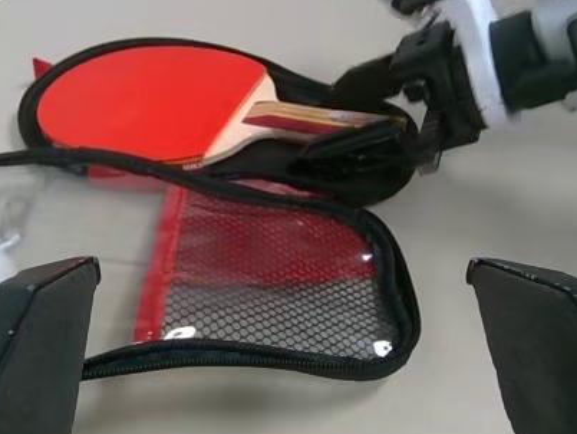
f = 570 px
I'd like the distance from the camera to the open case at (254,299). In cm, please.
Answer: 25.6 cm
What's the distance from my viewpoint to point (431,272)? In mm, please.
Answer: 273 mm
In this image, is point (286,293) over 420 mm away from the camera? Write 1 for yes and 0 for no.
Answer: 0
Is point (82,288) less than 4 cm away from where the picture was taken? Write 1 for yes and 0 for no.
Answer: 0
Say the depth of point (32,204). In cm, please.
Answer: 30.4 cm
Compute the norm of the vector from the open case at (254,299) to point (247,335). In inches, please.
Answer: 0.8 in
